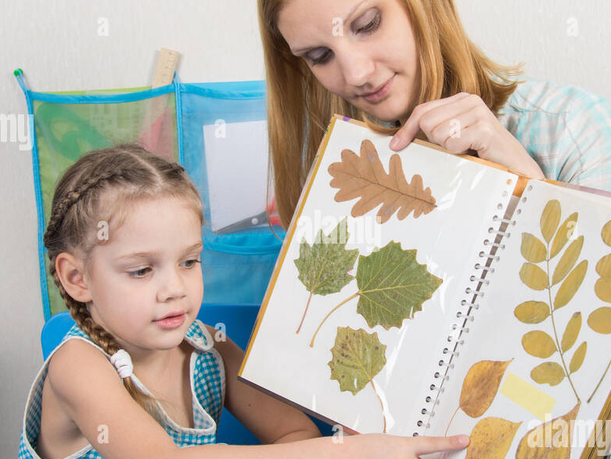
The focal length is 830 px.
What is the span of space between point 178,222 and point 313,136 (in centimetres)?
35

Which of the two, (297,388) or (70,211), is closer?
(297,388)

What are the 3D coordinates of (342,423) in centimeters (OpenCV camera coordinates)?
(3, 17, 74)

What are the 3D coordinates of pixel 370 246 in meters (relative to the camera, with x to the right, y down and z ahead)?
(0.06, 0.02, 0.77)

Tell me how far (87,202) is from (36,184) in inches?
20.8

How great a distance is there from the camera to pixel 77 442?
930 millimetres

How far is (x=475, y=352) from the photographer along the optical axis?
0.68 m

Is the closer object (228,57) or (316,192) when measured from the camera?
(316,192)

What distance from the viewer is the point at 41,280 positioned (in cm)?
148

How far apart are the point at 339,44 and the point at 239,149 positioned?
483mm

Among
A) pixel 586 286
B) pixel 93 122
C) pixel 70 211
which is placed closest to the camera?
pixel 586 286

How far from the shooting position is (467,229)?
711 mm

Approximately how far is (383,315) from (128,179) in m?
0.33

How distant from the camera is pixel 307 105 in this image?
1182 millimetres

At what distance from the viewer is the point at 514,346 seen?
2.11 ft

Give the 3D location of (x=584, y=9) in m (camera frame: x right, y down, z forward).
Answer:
(0.47, -0.37, 1.40)

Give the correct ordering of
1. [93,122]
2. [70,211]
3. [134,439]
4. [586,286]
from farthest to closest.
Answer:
[93,122], [70,211], [134,439], [586,286]

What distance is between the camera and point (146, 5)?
1.42m

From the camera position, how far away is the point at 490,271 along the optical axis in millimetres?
692

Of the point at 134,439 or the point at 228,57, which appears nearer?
the point at 134,439

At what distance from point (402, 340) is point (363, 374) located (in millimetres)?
49

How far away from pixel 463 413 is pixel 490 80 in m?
0.53

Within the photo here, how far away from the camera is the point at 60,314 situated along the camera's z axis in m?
1.08
